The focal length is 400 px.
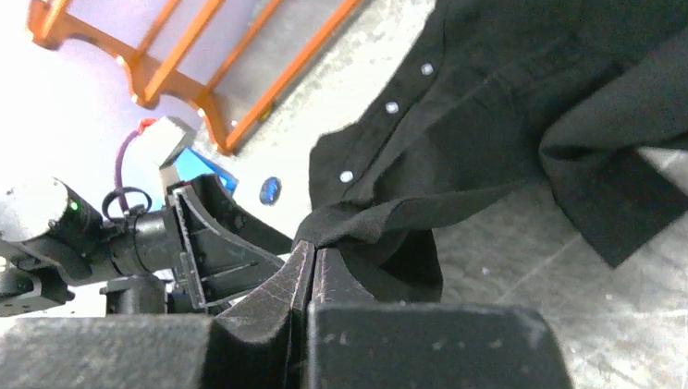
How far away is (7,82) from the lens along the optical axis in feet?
1.93

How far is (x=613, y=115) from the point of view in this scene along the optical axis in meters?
0.27

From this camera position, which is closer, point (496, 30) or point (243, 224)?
point (496, 30)

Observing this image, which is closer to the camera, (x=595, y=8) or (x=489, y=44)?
(x=595, y=8)

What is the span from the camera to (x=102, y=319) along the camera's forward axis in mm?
33

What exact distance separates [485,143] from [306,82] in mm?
373

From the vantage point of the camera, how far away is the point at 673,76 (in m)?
0.26

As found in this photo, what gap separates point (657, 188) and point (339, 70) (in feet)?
1.32

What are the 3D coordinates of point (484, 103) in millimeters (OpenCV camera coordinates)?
(112, -73, 324)

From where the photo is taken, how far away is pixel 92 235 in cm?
32.5

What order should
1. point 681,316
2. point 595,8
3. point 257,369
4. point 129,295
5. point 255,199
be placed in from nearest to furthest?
1. point 257,369
2. point 681,316
3. point 595,8
4. point 129,295
5. point 255,199

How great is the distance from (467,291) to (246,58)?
1.899 feet

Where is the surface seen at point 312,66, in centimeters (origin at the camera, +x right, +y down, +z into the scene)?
(-5.0, -19.8, 61.8)

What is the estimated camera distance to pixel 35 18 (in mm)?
529

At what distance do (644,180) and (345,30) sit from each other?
428 millimetres

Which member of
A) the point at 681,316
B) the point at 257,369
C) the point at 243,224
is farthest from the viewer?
the point at 243,224

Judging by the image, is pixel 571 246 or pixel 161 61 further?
pixel 161 61

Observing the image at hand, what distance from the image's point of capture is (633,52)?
0.31m

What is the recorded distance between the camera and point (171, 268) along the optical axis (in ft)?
1.18

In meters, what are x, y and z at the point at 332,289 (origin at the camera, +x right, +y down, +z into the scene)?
(-0.003, 0.022, 0.092)

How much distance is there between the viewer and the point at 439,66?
0.41 meters

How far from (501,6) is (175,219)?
0.35 metres

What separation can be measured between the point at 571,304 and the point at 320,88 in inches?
16.69
